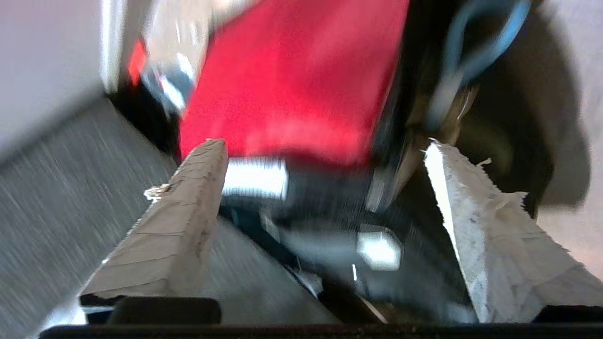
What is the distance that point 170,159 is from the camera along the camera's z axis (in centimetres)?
71.3

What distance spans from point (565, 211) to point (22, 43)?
0.595m

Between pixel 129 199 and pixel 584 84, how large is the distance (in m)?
0.732

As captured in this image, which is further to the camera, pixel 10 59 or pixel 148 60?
pixel 148 60

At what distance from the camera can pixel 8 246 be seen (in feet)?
1.770

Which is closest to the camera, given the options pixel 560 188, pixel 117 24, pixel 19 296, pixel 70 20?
pixel 560 188

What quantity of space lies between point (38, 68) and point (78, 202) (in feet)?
1.006

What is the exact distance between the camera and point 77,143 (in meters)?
0.608

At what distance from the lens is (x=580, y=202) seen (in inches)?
11.35

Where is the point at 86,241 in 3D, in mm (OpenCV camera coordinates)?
(-436, 139, 603)

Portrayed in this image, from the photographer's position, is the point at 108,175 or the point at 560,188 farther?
the point at 108,175

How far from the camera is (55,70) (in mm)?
433

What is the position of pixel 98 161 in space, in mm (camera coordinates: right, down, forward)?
(-426, -23, 625)

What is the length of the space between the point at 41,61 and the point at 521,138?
544 millimetres

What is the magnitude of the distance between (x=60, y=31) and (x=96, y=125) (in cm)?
31.8

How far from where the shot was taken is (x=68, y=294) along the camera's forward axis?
586 millimetres

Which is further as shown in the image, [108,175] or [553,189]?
[108,175]

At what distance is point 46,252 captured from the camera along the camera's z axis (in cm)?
56.7

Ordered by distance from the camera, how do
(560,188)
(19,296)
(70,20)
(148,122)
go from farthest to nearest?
(148,122)
(19,296)
(70,20)
(560,188)

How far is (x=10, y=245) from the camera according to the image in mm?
541

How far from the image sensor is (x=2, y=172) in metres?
0.545

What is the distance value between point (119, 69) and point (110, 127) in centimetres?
12.3

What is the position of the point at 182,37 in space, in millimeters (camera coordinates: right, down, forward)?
(-194, -216, 483)
